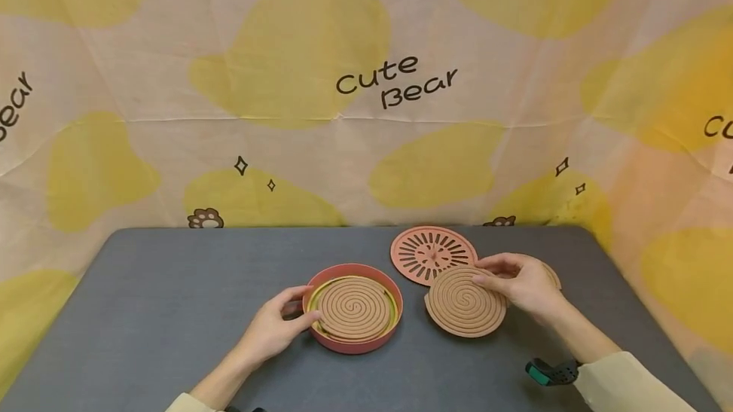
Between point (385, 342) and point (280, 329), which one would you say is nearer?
point (280, 329)

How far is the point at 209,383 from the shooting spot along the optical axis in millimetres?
408

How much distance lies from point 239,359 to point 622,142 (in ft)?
2.389

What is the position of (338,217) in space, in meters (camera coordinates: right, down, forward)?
(-0.060, 0.028, 0.767)

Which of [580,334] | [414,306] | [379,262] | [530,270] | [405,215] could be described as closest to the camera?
[580,334]

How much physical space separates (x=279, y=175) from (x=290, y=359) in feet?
1.196

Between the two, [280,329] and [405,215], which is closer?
[280,329]

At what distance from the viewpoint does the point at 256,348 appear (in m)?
0.446

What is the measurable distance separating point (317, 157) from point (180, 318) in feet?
1.300

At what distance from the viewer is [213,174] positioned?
0.661 m

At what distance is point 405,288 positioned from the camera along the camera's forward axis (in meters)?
0.648

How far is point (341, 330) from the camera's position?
1.805ft

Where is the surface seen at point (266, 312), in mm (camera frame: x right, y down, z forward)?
(-143, 171, 495)

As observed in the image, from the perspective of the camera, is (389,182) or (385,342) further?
(389,182)

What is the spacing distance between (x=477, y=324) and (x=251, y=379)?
35.1cm

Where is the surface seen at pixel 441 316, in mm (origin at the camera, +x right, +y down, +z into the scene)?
(119, 194, 567)

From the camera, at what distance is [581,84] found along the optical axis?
626 mm

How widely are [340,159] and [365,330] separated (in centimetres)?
33.8

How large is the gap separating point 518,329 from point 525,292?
0.392 ft

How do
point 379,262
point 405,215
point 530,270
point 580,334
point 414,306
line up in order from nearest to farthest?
point 580,334, point 530,270, point 414,306, point 379,262, point 405,215

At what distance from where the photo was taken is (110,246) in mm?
676

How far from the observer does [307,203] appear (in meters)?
0.724

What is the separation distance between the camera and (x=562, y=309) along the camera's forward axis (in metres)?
0.479
